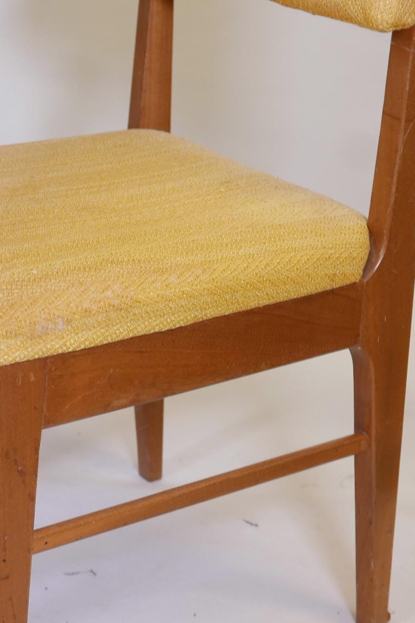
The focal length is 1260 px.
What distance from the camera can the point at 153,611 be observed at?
4.43 ft

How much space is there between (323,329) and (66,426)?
0.68 metres

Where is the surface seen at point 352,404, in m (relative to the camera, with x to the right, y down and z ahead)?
(0.20, 0.13, 1.77)

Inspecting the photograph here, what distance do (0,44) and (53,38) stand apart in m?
0.09

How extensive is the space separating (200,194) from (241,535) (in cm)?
50

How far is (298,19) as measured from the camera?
83.4 inches

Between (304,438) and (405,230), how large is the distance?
0.61m

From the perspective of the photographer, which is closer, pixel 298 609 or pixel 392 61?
pixel 392 61

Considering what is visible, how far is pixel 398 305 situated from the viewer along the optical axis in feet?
3.87

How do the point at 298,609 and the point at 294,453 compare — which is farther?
the point at 298,609

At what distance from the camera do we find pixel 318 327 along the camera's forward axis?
112 centimetres

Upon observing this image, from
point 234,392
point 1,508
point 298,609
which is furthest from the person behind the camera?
point 234,392

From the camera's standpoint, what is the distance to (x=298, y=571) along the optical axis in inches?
56.3

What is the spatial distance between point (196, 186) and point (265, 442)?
0.60 meters

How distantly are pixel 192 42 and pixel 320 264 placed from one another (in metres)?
1.10

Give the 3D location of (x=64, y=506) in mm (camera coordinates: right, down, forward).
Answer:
(-171, 231, 1515)

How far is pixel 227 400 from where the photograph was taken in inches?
70.8

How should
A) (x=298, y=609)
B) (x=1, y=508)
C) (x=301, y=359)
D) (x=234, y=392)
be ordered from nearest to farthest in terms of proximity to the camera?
1. (x=1, y=508)
2. (x=301, y=359)
3. (x=298, y=609)
4. (x=234, y=392)

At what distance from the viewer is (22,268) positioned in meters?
0.96

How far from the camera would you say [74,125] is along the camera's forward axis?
2126mm

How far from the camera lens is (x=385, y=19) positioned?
1049 millimetres

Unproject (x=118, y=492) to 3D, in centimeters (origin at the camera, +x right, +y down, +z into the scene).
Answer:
(-11, 22, 155)

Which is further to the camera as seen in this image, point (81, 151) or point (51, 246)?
point (81, 151)
